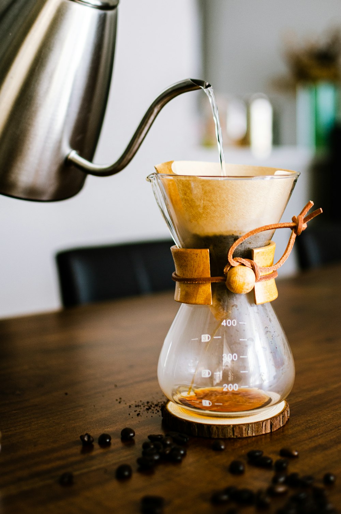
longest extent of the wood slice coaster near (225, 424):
9.9 centimetres.
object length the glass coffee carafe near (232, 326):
20.7 centimetres.
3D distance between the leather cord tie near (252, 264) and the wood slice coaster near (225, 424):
13.1 centimetres.
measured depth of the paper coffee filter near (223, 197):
70.2 centimetres.
